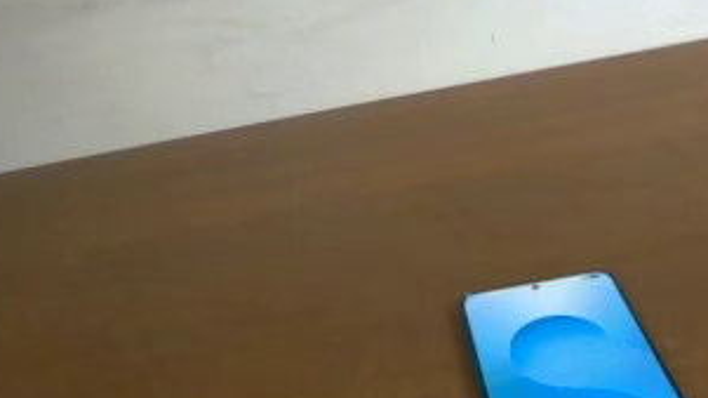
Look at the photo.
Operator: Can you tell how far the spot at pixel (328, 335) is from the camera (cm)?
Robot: 38.3 centimeters.
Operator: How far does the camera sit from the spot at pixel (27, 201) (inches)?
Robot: That's 22.9 inches.
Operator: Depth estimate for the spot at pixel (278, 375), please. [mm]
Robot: It's roughly 363 millimeters from the lens.
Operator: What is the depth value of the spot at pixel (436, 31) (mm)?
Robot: The depth is 604 millimeters.
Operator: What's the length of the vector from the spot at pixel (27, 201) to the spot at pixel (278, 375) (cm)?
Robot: Approximately 31.7 centimeters.
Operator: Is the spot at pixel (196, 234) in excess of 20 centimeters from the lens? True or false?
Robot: true
